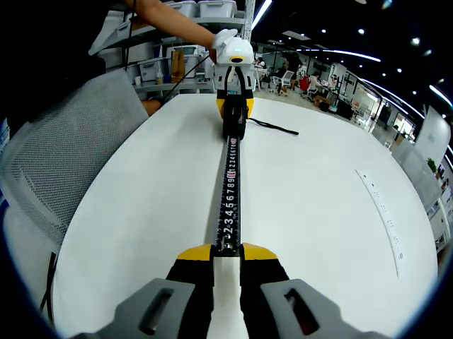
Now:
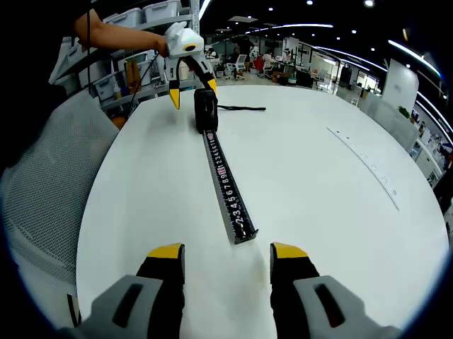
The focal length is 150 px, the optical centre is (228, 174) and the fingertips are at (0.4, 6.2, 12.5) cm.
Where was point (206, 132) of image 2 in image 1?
[230, 137]
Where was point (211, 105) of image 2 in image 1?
[239, 110]
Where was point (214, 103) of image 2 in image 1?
[244, 110]
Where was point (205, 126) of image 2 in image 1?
[231, 132]
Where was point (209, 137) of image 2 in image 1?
[231, 141]
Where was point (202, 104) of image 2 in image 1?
[231, 106]
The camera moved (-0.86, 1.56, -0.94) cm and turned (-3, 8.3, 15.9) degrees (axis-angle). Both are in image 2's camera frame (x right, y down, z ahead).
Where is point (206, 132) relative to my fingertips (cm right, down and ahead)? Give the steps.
In image 1: (230, 137)
Lens distortion: small
Corrected for the turn = (230, 137) rotated by (3, -8.3, -15.9) degrees = (197, 132)
Disparity in x = 197 - 206 = -9 px, too small to triangulate
Depth ≈ 28.5 cm
Right of the camera ≈ -4.5 cm
Down from the camera ≈ -8.4 cm
Offset = (right, down, depth) - fingertips = (-4.5, -8.4, 28.5) - (0.4, 6.2, 12.5) = (-4.9, -14.6, 16.0) cm
Is that point where the fingertips would close? no
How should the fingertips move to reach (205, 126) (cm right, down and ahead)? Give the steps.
In image 1: (231, 132)
Lens distortion: small
Corrected for the turn = (231, 132) rotated by (3, -8.3, -15.9) degrees = (196, 127)
Disparity in x = 196 - 205 = -9 px, too small to triangulate
Depth ≈ 28.4 cm
Right of the camera ≈ -4.6 cm
Down from the camera ≈ -9.5 cm
Offset = (right, down, depth) - fingertips = (-4.6, -9.5, 28.4) - (0.4, 6.2, 12.5) = (-5.0, -15.7, 15.9) cm
Is that point where the fingertips would close? no
